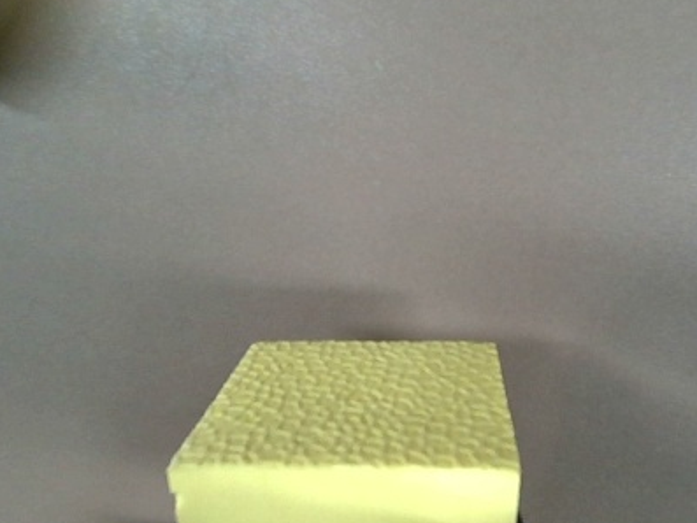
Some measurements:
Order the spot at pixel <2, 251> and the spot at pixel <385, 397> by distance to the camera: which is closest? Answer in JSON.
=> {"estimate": "spot at pixel <385, 397>"}
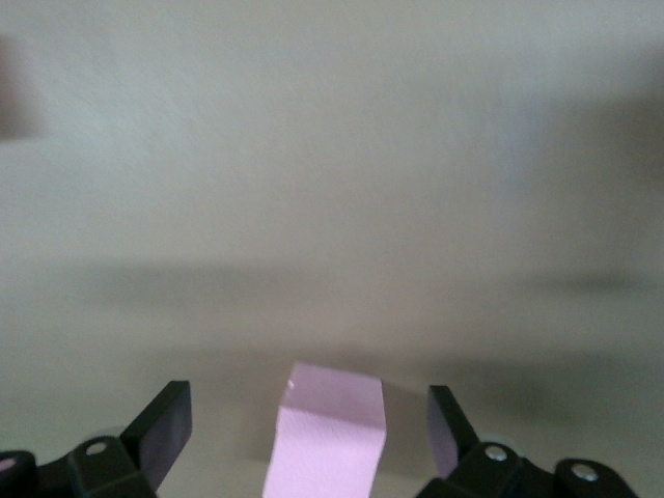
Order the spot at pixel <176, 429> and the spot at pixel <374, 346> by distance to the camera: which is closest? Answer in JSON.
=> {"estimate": "spot at pixel <176, 429>"}
